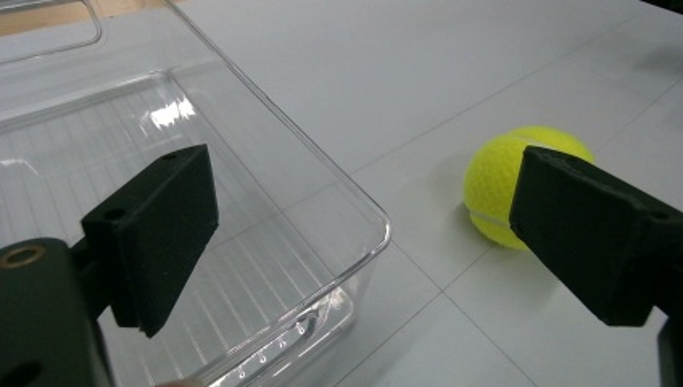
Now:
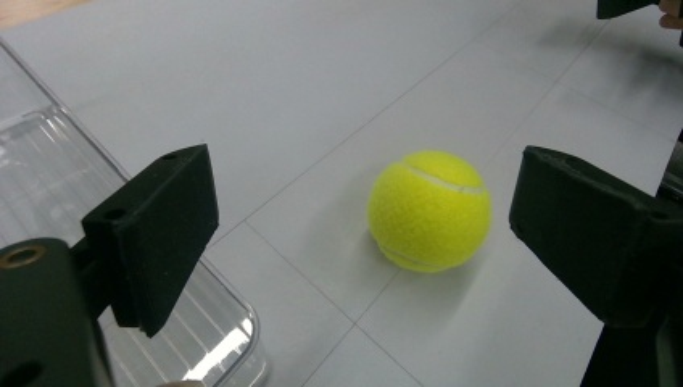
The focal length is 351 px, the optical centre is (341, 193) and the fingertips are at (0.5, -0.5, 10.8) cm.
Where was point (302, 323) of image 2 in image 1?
[389, 281]
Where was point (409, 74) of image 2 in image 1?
[499, 79]
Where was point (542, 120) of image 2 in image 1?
[640, 134]
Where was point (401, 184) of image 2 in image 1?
[510, 149]
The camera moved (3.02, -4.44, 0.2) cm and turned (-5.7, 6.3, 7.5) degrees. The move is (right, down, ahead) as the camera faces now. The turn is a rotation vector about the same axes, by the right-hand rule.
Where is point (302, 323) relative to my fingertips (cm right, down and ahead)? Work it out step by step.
Same point in image 1: (389, 281)
Lens distortion: small
Without the rotation = (389, 281) rotated by (5.7, -6.3, -7.5) degrees = (358, 240)
Parallax in y = 240 - 323 = -83 px
Pixels from centre = 240 - 193 = 47 px
Depth = (focal length * move down - pixels from centre * move ahead) / parallax = (351 * (-4.44) - 47 * 0.2) / (-83) = (-1558.44 - 9.4) / (-83) = -1567.84 / (-83) = 18.9 cm
Right of the camera = (x - centre x) * depth / focal length = (302 - 341) * 18.9 / 351 = -2.1 cm
Down from the camera = (y - centre y) * depth / focal length = (323 - 193) * 18.9 / 351 = 7.0 cm
Offset = (right, down, depth) - fingertips = (-2.1, 7.0, 18.9) - (0.5, -0.5, 10.8) = (-2.6, 7.5, 8.1) cm
Between the fingers? no
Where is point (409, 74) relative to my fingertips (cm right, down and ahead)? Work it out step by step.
Same point in image 1: (499, 79)
Lens distortion: small
Without the rotation = (499, 79) rotated by (5.7, -6.3, -7.5) degrees = (442, 27)
Parallax in y = 27 - 74 = -47 px
Pixels from centre = 27 - 193 = -166 px
Depth = (focal length * move down - pixels from centre * move ahead) / parallax = (351 * (-4.44) - (-166) * 0.2) / (-47) = (-1558.44 - (-33.2)) / (-47) = -1525.24 / (-47) = 32.5 cm
Right of the camera = (x - centre x) * depth / focal length = (409 - 341) * 32.5 / 351 = 6.3 cm
Down from the camera = (y - centre y) * depth / focal length = (74 - 193) * 32.5 / 351 = -11.0 cm
Offset = (right, down, depth) - fingertips = (6.3, -11.0, 32.5) - (0.5, -0.5, 10.8) = (5.8, -10.5, 21.7) cm
Between the fingers? no
